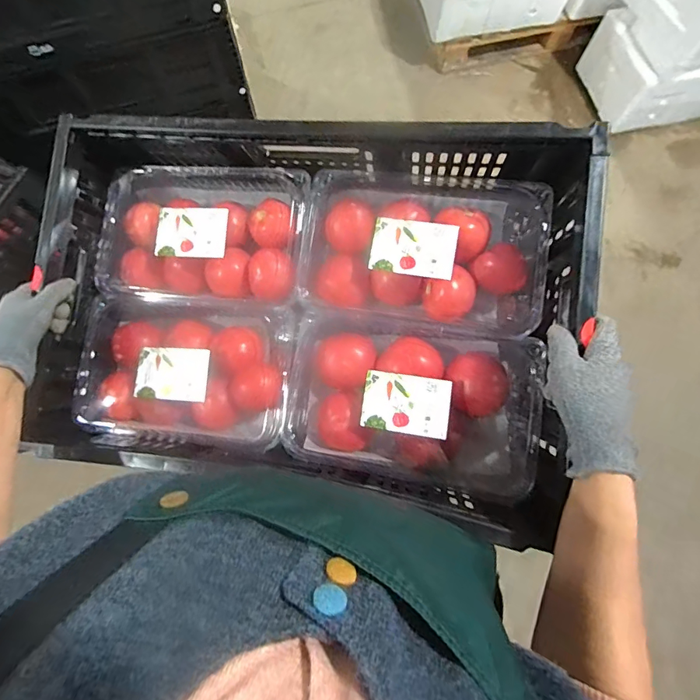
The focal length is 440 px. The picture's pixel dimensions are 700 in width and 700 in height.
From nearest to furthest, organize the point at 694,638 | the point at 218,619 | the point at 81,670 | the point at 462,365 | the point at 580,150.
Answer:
the point at 81,670 → the point at 218,619 → the point at 580,150 → the point at 462,365 → the point at 694,638

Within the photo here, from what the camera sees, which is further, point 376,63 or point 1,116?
point 376,63

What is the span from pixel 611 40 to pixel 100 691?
2.197 metres

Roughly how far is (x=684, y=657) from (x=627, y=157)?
5.441ft

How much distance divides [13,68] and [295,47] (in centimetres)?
131.0

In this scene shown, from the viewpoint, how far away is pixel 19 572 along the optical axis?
205 mm

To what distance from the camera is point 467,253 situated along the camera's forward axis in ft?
1.646

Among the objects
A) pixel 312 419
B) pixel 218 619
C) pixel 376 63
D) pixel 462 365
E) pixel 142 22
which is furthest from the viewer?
pixel 376 63

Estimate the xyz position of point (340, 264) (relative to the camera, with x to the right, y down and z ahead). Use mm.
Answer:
(-13, -106, 519)

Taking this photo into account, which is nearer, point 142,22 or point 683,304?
point 142,22

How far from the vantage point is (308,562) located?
8.99 inches

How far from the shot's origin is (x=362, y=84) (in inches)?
75.39

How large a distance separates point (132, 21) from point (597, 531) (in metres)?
1.152

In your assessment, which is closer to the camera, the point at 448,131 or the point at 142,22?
the point at 448,131

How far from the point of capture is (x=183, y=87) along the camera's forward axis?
3.296 feet

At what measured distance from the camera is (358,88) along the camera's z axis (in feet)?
6.314

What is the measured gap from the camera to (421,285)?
52.7 cm

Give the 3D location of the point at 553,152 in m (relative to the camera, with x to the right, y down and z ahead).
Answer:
(0.211, -0.210, 0.453)

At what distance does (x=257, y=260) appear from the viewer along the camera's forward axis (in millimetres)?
530

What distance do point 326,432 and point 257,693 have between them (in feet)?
1.122

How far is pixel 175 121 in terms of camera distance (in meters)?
0.463

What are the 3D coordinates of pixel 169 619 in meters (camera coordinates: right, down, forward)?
(-0.074, 0.107, 0.185)

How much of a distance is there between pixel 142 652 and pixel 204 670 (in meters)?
0.024
